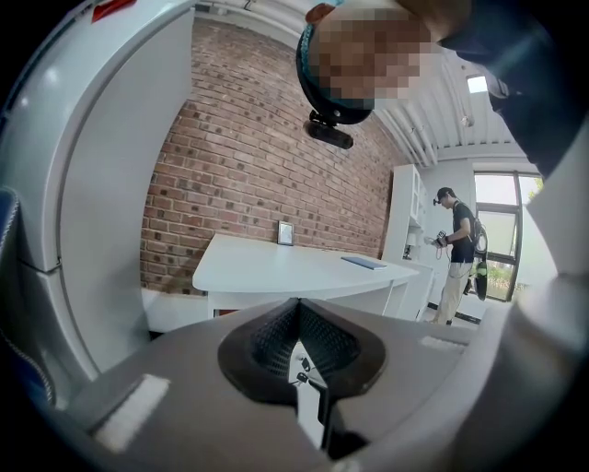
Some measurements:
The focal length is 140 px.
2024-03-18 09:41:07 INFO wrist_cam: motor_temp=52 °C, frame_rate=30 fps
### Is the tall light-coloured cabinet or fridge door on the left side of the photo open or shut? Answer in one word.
Shut

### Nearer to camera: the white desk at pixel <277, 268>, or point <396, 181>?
white desk at pixel <277, 268>

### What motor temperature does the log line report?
52 °C

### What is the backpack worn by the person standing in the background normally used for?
It is normally used for carrying belongings on one's back.

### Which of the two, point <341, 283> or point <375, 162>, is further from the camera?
point <375, 162>

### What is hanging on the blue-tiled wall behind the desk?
The wall behind the desk is not blue tile; it is reddish-brown brick.

